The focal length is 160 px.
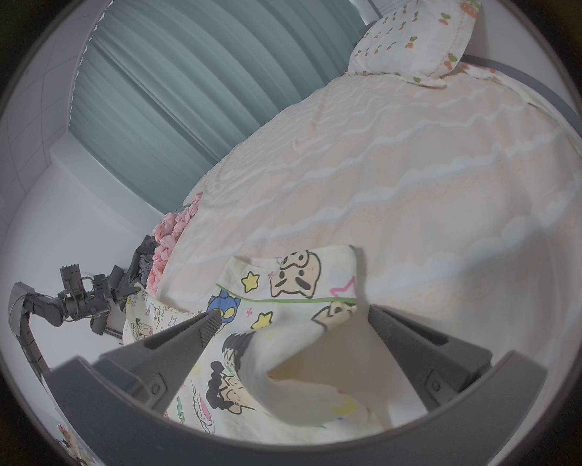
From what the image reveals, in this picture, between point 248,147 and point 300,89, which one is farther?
point 300,89

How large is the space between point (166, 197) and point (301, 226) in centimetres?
246.4

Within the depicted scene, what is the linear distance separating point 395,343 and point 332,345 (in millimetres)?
42

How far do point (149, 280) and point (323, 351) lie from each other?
2.134 feet

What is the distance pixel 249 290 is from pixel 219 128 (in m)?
1.523

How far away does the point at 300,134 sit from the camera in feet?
1.057

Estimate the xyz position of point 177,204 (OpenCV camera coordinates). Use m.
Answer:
(-1.617, -0.412, 1.913)

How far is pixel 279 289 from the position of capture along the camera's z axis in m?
0.125

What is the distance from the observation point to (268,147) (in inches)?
17.45

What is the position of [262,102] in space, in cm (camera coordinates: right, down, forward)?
(-22.0, -101.3, 98.3)

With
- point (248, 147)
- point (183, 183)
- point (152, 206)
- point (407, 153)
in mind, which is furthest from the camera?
point (152, 206)

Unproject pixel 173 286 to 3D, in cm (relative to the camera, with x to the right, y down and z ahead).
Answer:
(-27.5, 12.5, 30.3)

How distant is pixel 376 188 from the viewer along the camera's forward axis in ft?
0.426

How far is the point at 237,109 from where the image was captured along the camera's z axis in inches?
40.34

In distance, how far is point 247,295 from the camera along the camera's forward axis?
151mm

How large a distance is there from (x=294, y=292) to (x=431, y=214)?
117 mm

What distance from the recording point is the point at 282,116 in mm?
705

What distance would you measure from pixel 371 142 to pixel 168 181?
2230 millimetres

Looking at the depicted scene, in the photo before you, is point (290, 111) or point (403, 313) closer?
point (403, 313)

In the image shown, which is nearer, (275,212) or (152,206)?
(275,212)

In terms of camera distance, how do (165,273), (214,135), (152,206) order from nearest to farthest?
1. (165,273)
2. (214,135)
3. (152,206)

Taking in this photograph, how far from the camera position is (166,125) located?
3.469 feet

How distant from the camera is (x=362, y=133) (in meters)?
0.190
